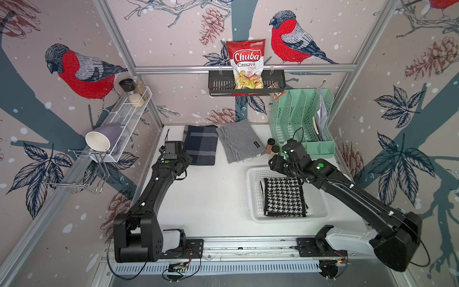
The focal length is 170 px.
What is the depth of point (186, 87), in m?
1.082
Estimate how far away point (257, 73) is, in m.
0.883
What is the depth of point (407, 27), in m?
0.676
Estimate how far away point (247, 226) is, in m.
0.812
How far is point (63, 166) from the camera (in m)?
0.593
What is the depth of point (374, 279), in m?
0.687
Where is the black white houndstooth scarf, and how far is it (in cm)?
(284, 196), 83.2 cm
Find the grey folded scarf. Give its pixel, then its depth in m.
(239, 140), 1.088 m
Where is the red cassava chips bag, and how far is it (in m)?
(246, 57), 0.818 m
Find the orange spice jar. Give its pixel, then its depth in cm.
(270, 142), 100.7 cm
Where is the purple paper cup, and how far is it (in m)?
(101, 139), 0.619 m
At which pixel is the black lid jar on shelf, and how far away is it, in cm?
(127, 84), 79.4 cm
